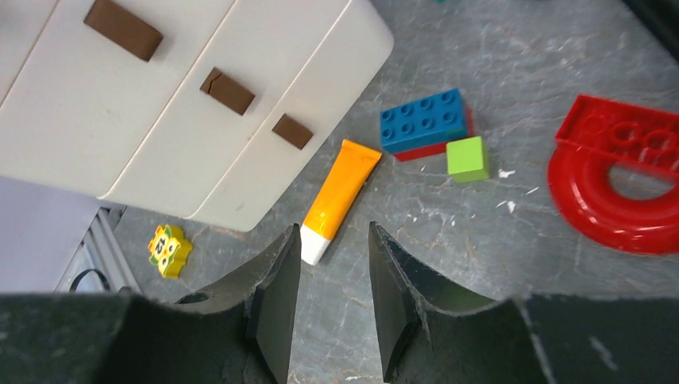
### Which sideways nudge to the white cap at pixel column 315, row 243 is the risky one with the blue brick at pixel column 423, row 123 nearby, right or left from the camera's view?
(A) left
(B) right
B

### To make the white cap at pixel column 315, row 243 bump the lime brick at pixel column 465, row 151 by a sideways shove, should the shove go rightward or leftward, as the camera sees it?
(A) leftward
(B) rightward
B

